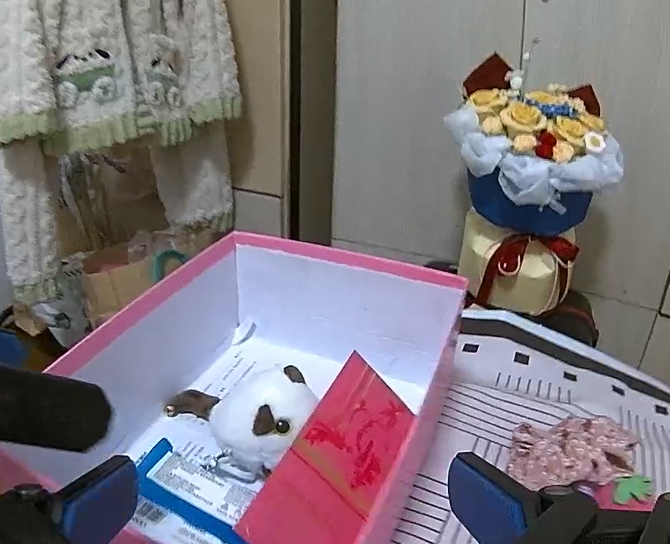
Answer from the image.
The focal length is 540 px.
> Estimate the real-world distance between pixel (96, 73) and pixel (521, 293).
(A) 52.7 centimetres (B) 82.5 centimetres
B
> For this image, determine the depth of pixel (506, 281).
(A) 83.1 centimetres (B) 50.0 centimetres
A
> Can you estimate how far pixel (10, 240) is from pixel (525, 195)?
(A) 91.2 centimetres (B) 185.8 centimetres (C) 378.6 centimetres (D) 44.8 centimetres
A
